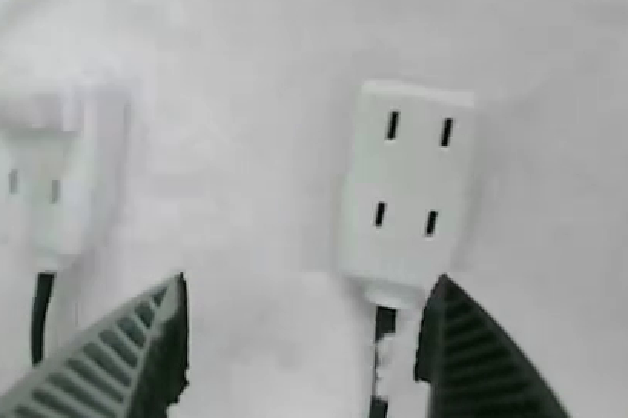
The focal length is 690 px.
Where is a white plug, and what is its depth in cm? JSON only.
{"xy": [407, 182], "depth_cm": 18.3}
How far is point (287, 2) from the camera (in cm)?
18.1
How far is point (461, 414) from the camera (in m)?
0.09
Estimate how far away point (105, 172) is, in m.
0.20
